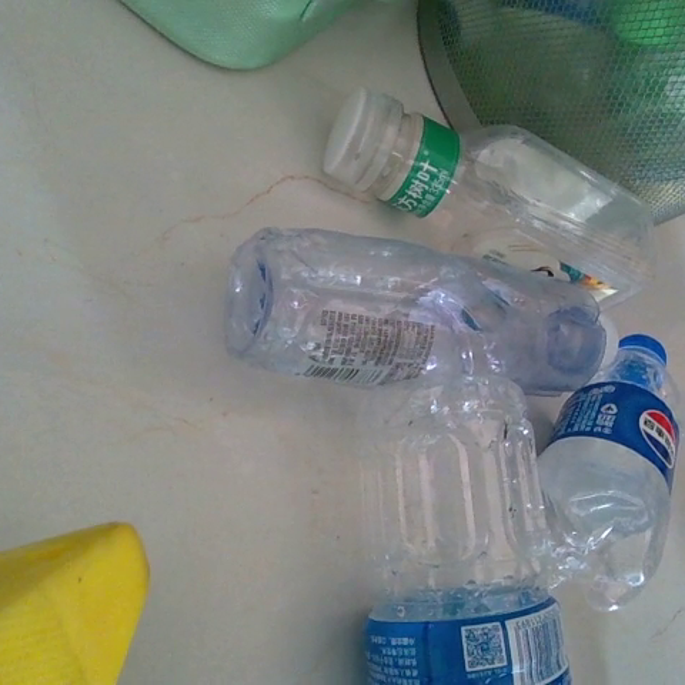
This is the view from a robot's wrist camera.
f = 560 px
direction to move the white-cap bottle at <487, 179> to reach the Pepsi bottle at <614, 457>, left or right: right
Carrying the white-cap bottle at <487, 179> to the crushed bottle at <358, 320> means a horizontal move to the left in the frame.
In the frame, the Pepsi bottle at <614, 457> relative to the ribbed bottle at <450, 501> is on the right.
